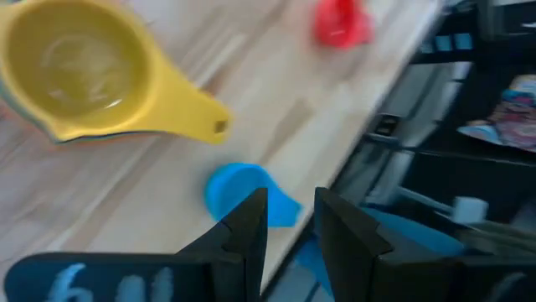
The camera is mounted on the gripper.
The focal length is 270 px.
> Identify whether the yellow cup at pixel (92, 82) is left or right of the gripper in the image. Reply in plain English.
Horizontally, the yellow cup at pixel (92, 82) is offset from the gripper to the left.
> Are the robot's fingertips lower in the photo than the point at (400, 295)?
No.
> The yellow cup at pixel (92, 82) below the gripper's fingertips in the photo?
No.
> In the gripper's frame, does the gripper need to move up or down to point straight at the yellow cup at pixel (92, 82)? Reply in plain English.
To aim directly at the yellow cup at pixel (92, 82), the end effector must shift, in its own frame, up.
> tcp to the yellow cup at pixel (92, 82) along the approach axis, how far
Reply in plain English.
The forward distance from the fingertips along the tool axis to the yellow cup at pixel (92, 82) is 6.8 cm.
